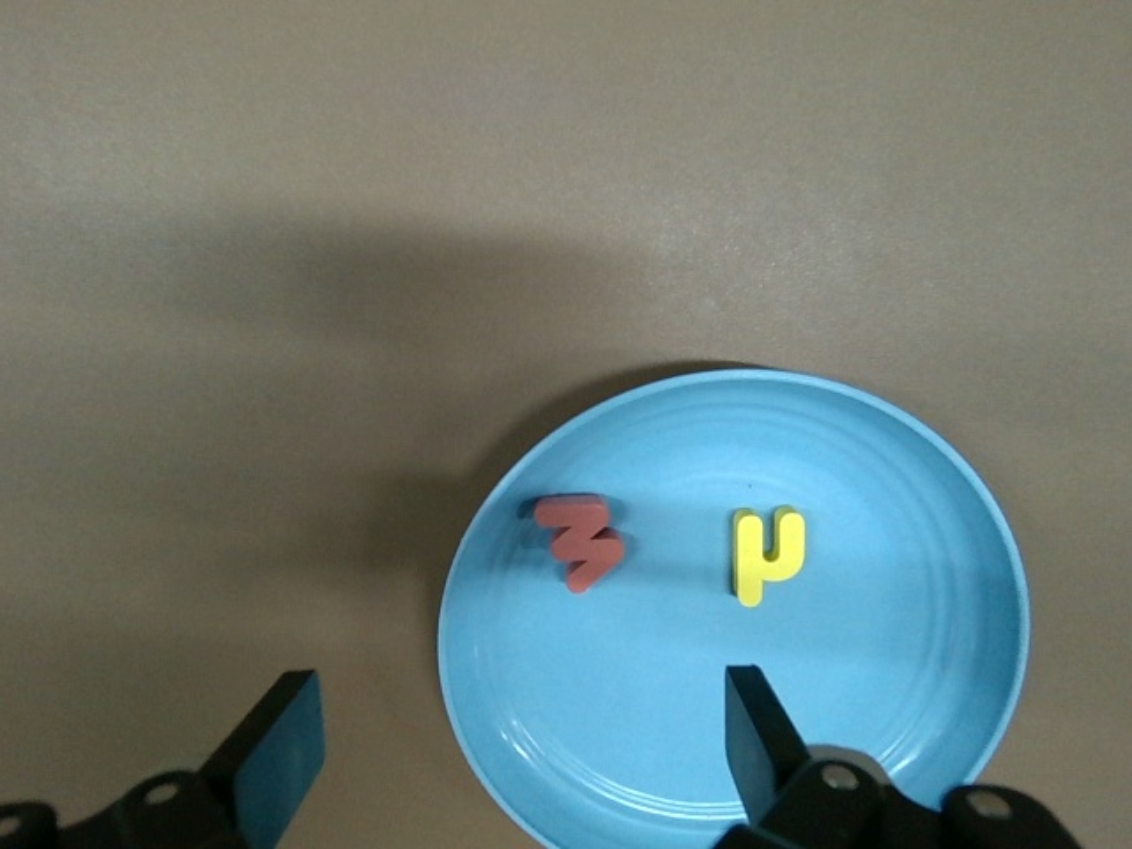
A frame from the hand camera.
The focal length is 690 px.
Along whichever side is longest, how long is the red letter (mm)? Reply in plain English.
Approximately 32 mm.
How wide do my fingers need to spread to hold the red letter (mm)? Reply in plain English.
My estimate is 22 mm.
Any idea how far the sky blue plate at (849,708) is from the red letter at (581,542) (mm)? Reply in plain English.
It's about 120 mm.
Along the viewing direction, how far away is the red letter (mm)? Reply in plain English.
The camera is 234 mm from the red letter.
